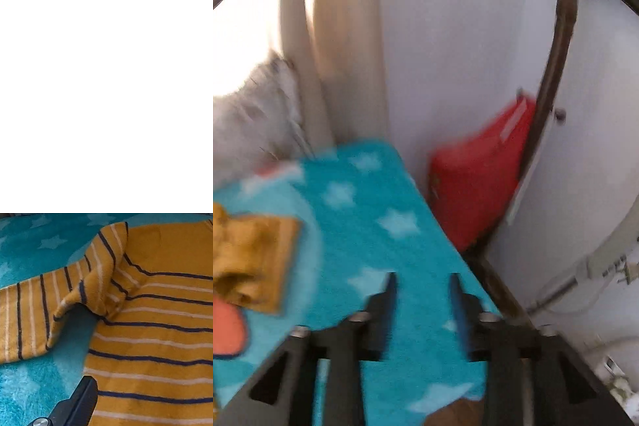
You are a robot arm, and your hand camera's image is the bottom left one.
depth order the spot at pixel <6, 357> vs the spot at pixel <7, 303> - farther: spot at pixel <7, 303>
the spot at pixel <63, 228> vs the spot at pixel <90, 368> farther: spot at pixel <63, 228>
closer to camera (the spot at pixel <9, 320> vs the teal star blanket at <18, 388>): teal star blanket at <18, 388>
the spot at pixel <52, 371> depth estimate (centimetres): 23.0
